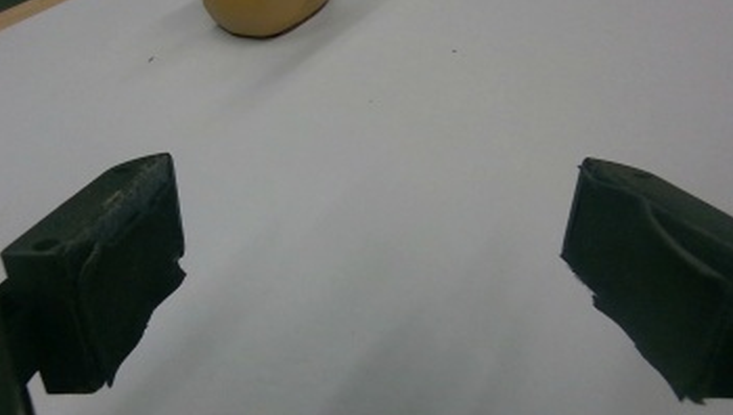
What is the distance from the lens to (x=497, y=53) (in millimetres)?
245

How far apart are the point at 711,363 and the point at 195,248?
155 mm

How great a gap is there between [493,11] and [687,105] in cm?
12.0

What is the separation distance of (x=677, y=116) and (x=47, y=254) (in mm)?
234

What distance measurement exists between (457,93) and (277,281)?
0.129 metres

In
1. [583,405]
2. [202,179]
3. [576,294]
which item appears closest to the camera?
[583,405]

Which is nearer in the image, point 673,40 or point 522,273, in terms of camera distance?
point 522,273

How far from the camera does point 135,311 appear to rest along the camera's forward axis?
0.258 feet

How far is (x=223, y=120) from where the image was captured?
22.4 centimetres

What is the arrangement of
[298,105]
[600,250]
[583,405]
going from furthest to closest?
[298,105] → [583,405] → [600,250]

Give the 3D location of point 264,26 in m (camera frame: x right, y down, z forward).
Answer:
(-0.060, -0.107, 0.263)

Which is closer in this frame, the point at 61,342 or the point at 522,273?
the point at 61,342

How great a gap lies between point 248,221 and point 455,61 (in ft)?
0.461

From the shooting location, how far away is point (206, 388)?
0.448 feet

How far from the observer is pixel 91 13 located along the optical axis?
1.060 feet

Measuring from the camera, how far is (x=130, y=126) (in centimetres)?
22.6

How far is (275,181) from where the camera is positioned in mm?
193

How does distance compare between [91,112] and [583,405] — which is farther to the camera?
[91,112]

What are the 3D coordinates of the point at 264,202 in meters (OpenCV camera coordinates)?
(-0.042, -0.002, 0.185)

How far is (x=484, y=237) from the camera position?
167 millimetres

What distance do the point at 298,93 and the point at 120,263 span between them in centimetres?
17.4

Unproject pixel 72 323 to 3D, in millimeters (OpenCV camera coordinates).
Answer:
(-44, 17, 65)

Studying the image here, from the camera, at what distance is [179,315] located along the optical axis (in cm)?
15.3
